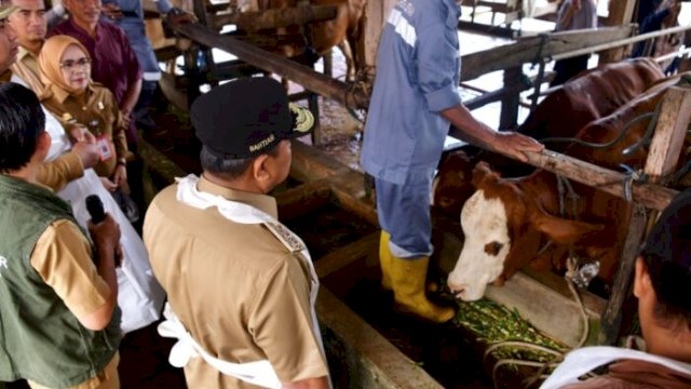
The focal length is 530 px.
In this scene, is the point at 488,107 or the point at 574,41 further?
the point at 488,107

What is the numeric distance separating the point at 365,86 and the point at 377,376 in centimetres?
175

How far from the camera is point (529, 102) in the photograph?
7.76 metres

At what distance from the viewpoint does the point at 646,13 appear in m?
6.52

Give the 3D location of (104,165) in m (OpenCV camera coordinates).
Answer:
(-1.37, -0.16, 3.01)

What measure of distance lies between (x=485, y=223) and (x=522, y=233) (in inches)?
9.4

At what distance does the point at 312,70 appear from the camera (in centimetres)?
393

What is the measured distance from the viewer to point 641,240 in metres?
2.53

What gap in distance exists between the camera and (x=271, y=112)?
4.88 feet

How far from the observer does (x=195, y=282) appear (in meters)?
1.56

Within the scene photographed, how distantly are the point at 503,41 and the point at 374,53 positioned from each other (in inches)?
314

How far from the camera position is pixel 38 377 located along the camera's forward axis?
1.96m

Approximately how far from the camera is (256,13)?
5.86m

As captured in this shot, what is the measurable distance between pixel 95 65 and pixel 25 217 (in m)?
2.68

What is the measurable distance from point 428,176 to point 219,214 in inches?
62.7

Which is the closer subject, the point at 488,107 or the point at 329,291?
the point at 329,291

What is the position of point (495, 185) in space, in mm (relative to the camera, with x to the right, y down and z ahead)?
(845, -52, 2988)

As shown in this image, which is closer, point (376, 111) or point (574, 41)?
point (376, 111)

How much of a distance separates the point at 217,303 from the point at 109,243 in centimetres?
68

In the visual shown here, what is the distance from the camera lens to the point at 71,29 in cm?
392

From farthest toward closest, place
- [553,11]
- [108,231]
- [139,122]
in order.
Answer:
[553,11]
[139,122]
[108,231]

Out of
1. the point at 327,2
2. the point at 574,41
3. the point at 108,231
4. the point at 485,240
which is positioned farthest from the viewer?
the point at 327,2

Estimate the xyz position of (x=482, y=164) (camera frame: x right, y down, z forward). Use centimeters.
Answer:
(82, -18, 317)
